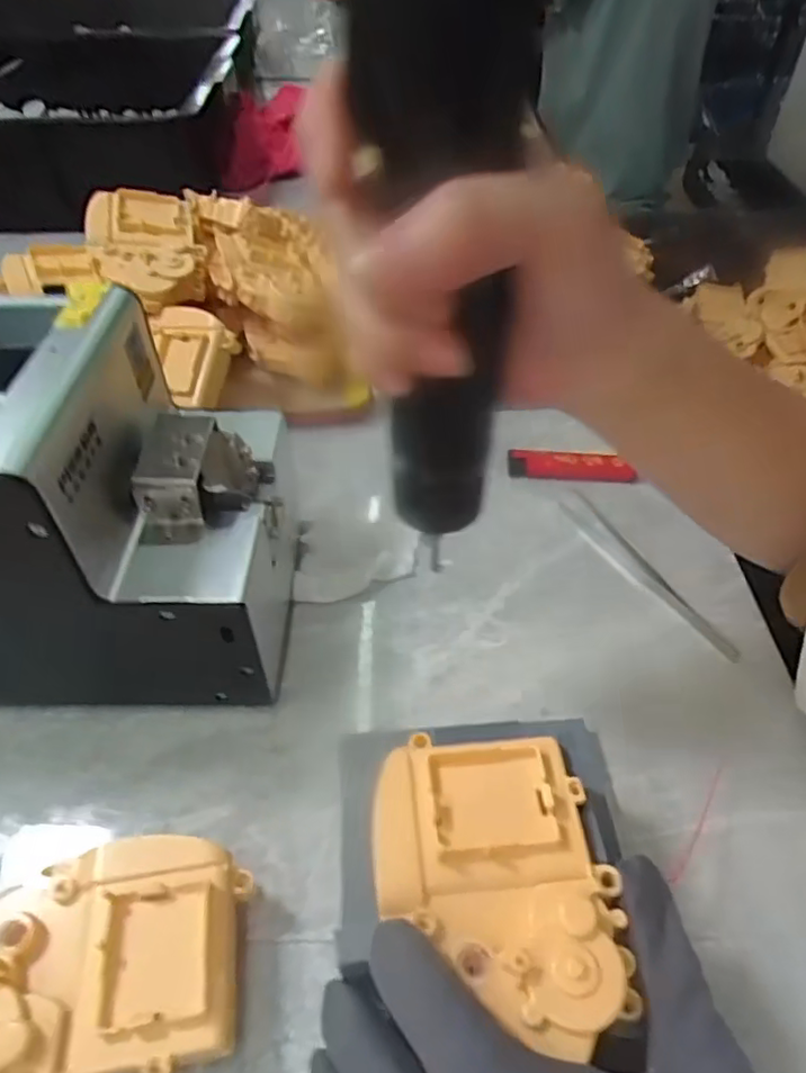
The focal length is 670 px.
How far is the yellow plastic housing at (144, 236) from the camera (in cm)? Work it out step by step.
Opposite edges: (86, 209), (207, 284)
True size across the view: about 9.8 cm
Apparent size = sqrt((207 - 86)^2 + (284 - 209)^2) = 142 px
Depth = focal length * true size / apparent size = 670 * 9.8 / 142 = 46.2 cm
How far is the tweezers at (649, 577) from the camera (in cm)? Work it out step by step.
Opposite edges: (563, 494), (730, 661)
True size across the view: about 13.0 cm
Apparent size = sqrt((730 - 563)^2 + (661 - 494)^2) = 236 px
Depth = focal length * true size / apparent size = 670 * 13.0 / 236 = 36.9 cm
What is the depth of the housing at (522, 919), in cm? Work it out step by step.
Opposite edges: (538, 735), (541, 1055)
True size across the view: about 10.0 cm
Apparent size = sqrt((541 - 538)^2 + (1055 - 735)^2) = 320 px
Depth = focal length * true size / apparent size = 670 * 10.0 / 320 = 20.9 cm
